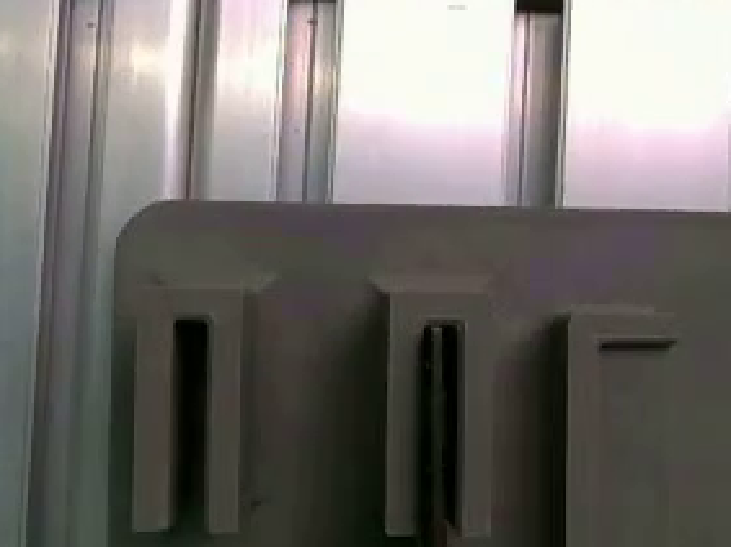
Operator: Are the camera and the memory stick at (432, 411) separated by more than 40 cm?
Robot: nope
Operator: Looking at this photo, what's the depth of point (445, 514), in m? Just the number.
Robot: 0.157
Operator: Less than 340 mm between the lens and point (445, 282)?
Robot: yep
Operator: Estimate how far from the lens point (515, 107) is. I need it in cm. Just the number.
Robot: 18.0
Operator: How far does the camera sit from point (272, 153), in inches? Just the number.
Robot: 6.9
